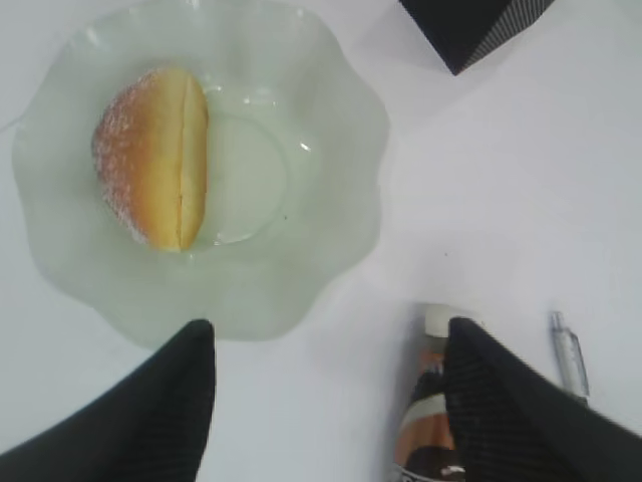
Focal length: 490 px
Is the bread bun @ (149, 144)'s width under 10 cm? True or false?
true
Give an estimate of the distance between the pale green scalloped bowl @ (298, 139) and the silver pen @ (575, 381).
It comes to 24.7 cm.
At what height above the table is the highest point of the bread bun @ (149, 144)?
It reaches 6.1 cm.
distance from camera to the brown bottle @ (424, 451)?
Depth: 28.4 cm.
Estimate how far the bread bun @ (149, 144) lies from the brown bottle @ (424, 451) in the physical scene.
Around 23.6 cm, point to point.
